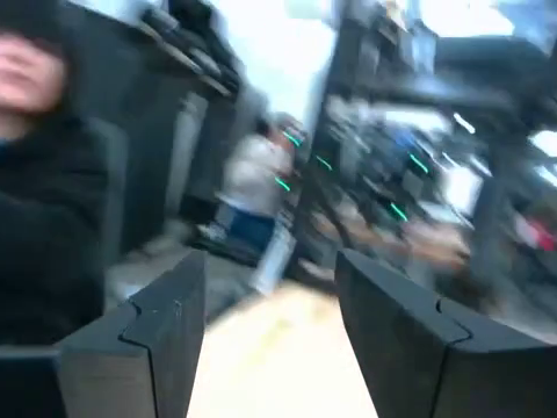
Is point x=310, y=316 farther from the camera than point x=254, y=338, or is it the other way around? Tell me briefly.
For point x=310, y=316 versus point x=254, y=338, the deeper object is point x=310, y=316.
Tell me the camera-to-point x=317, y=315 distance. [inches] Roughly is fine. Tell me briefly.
Point x=317, y=315 sits 27 inches from the camera.
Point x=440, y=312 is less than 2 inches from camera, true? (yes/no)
No.
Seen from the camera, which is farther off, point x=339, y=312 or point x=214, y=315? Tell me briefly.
Out of point x=339, y=312 and point x=214, y=315, the one further from the camera is point x=339, y=312.
